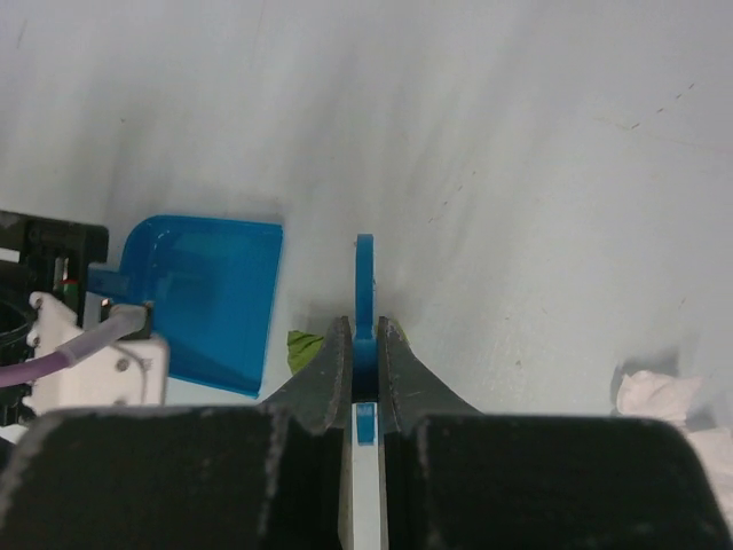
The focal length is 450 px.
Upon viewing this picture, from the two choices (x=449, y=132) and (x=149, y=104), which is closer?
(x=449, y=132)

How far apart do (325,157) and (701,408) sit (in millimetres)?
316

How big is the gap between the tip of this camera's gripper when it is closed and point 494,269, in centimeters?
19.5

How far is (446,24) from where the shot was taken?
1.101ft

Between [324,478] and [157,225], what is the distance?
1.142 feet

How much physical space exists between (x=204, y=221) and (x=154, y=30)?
16.6cm

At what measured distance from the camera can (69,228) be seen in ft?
0.803

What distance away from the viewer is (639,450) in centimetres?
3.4

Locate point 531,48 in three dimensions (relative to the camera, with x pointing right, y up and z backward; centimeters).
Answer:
(11.9, 16.1, -32.6)

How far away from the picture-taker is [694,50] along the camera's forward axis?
0.312m

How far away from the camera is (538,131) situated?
32.2cm

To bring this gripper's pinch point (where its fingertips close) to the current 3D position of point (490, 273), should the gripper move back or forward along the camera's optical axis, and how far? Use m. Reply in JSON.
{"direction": "forward", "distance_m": 0.172}

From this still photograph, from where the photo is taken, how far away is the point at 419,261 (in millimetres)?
328

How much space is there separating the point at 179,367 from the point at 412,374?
0.301 m

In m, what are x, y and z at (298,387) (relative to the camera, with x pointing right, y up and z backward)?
(-0.014, -0.023, -0.089)

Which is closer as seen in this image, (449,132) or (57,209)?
(449,132)

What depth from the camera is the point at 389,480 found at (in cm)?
5.6

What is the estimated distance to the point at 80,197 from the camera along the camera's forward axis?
37.0 centimetres

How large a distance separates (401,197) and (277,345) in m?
0.144

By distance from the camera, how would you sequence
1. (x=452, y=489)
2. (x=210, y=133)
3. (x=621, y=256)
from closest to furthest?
(x=452, y=489)
(x=621, y=256)
(x=210, y=133)

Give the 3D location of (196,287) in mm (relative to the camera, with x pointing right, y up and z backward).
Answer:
(-133, -12, -351)

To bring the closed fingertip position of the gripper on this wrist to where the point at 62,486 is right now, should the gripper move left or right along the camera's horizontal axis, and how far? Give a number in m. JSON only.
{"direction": "left", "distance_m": 0.021}

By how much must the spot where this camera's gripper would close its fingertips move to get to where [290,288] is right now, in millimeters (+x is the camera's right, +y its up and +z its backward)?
(-57, 4, -191)

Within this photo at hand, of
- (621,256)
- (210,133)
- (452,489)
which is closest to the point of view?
(452,489)

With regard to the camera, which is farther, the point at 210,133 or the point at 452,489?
the point at 210,133

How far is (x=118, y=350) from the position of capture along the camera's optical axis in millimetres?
209

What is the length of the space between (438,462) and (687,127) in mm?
369
